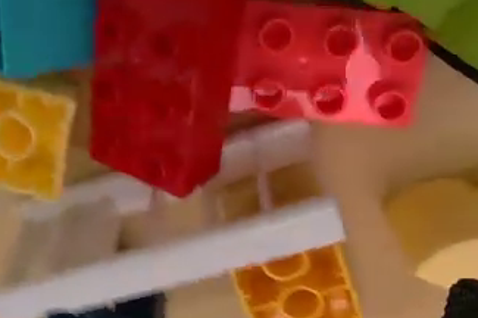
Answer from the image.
Which way, right or left, should the view swing so the shot moves off the pinkish-red studded brick located at (328, 61) and onto the glossy red brick located at (169, 58)?
left
Which way should the wrist camera pan, left or right, to push the pinkish-red studded brick located at (328, 61) out of the image soonest?
left
